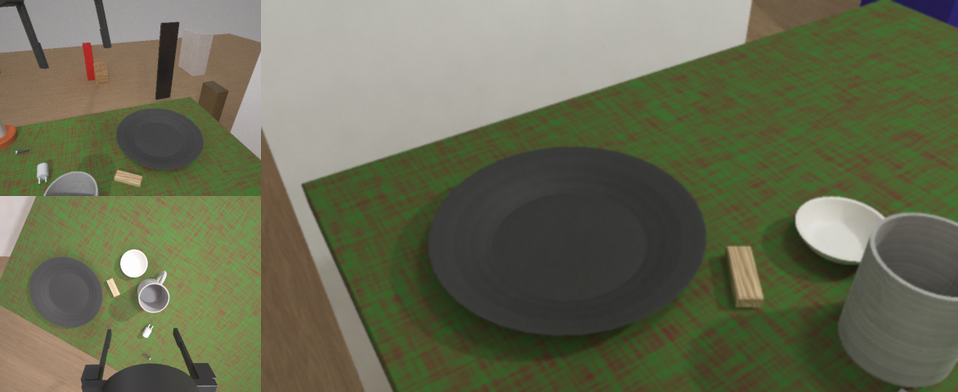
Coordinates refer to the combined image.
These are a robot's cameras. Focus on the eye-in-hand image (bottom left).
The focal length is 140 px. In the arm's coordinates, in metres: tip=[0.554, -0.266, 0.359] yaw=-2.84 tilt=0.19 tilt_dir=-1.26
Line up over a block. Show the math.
Block: pixel (113, 287)
Going straight down, the gripper lands at: (135, 285)
Offset right in the image ≈ -0.075 m
Offset up in the image ≈ -0.003 m
Image right, in the arm's axes = (cos(yaw), sin(yaw)) = (cos(-2.84), sin(-2.84)) = (-0.955, -0.297)
Image up, in the arm's axes = (-sin(yaw), cos(yaw)) = (0.297, -0.955)
Move = offset right × image right + offset up × image up = -0.075 × (-0.955, -0.297) + (-0.003) × (0.297, -0.955) = (0.071, 0.025) m
Target = tip + move = (0.554, -0.266) + (0.071, 0.025) = (0.625, -0.241) m
Length of the move = √(0.071² + 0.025²) = 0.075 m
Already lined up (within 0.02 m)? 0.075 ≥ 0.02, so no
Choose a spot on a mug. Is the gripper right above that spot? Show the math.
Mug: pixel (153, 294)
Going straight down, the gripper lands at: (135, 285)
Offset right in the image ≈ 0.058 m
Offset up in the image ≈ -0.030 m
Image right, in the arm's axes = (cos(yaw), sin(yaw)) = (cos(-2.84), sin(-2.84)) = (-0.955, -0.297)
Image up, in the arm's axes = (-sin(yaw), cos(yaw)) = (0.297, -0.955)
Move = offset right × image right + offset up × image up = 0.058 × (-0.955, -0.297) + (-0.030) × (0.297, -0.955) = (-0.064, 0.011) m
Target = tip + move = (0.554, -0.266) + (-0.064, 0.011) = (0.490, -0.255) m
Length of the move = √((-0.064)² + 0.011²) = 0.065 m
Lined up (within 0.02 m)? 0.065 ≥ 0.02, so no
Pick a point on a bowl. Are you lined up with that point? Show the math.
Bowl: pixel (134, 263)
Going straight down, the gripper lands at: (135, 285)
Offset right in the image ≈ -0.006 m
Offset up in the image ≈ 0.072 m
Image right, in the arm's axes = (cos(yaw), sin(yaw)) = (cos(-2.84), sin(-2.84)) = (-0.955, -0.297)
Image up, in the arm's axes = (-sin(yaw), cos(yaw)) = (0.297, -0.955)
Move = offset right × image right + offset up × image up = -0.006 × (-0.955, -0.297) + 0.072 × (0.297, -0.955) = (0.027, -0.067) m
Target = tip + move = (0.554, -0.266) + (0.027, -0.067) = (0.581, -0.333) m
Length of the move = √(0.027² + (-0.067)²) = 0.072 m
Lined up (within 0.02 m)? 0.072 ≥ 0.02, so no
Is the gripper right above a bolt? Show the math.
Bolt: pixel (147, 356)
Going straight down, the gripper lands at: (135, 285)
Offset right in the image ≈ 0.035 m
Offset up in the image ≈ -0.271 m
Image right, in the arm's axes = (cos(yaw), sin(yaw)) = (cos(-2.84), sin(-2.84)) = (-0.955, -0.297)
Image up, in the arm's axes = (-sin(yaw), cos(yaw)) = (0.297, -0.955)
Move = offset right × image right + offset up × image up = 0.035 × (-0.955, -0.297) + (-0.271) × (0.297, -0.955) = (-0.114, 0.248) m
Target = tip + move = (0.554, -0.266) + (-0.114, 0.248) = (0.440, -0.018) m
Length of the move = √((-0.114)² + 0.248²) = 0.273 m
Lined up (within 0.02 m)? 0.273 ≥ 0.02, so no
